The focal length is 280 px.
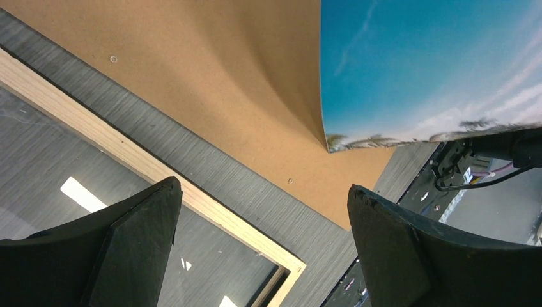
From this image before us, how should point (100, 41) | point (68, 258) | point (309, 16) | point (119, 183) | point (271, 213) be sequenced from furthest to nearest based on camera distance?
point (271, 213) → point (309, 16) → point (119, 183) → point (100, 41) → point (68, 258)

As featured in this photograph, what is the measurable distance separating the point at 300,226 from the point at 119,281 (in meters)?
0.24

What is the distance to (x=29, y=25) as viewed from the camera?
17.0 cm

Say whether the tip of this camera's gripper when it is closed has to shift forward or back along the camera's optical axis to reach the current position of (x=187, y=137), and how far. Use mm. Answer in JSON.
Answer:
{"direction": "forward", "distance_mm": 83}

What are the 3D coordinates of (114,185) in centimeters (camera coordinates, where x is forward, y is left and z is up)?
(21.3, 12.1, -2.4)

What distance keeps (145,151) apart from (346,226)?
25.4 centimetres

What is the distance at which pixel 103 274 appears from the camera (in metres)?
0.08

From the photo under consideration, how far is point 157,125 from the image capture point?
21.9cm

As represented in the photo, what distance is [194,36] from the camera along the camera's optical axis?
0.712 feet

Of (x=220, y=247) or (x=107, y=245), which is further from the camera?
(x=220, y=247)

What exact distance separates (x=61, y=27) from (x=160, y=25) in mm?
62

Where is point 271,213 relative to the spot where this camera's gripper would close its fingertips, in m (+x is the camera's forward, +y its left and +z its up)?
(0.141, -0.004, -0.044)

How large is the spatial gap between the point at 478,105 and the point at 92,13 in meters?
0.25

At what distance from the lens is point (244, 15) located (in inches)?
9.15

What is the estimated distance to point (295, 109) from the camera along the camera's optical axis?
0.904 feet

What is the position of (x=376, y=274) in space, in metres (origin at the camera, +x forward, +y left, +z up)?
(0.109, -0.042, -0.048)

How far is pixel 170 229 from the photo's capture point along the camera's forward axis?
131 millimetres

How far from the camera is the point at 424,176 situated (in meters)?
0.41

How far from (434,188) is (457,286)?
16.68 inches

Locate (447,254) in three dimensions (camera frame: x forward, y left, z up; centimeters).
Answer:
(6.7, -4.3, -2.5)

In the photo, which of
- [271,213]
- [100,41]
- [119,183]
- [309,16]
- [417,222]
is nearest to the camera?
[417,222]

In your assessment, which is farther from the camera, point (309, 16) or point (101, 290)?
point (309, 16)

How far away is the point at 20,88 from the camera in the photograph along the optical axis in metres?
0.17

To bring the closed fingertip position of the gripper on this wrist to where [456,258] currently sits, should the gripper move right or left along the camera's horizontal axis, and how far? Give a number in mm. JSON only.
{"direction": "right", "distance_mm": 47}

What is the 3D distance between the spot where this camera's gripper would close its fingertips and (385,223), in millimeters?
67

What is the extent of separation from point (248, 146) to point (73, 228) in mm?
185

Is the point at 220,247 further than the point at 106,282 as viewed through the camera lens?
Yes
